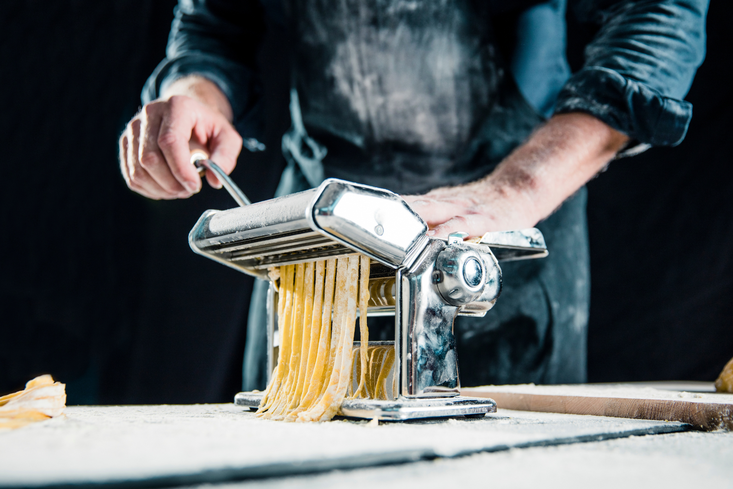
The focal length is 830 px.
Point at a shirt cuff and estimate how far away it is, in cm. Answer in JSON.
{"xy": [626, 105], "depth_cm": 69.5}
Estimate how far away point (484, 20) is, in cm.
79.5
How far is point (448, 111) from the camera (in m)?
0.80
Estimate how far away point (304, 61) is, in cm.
83.1
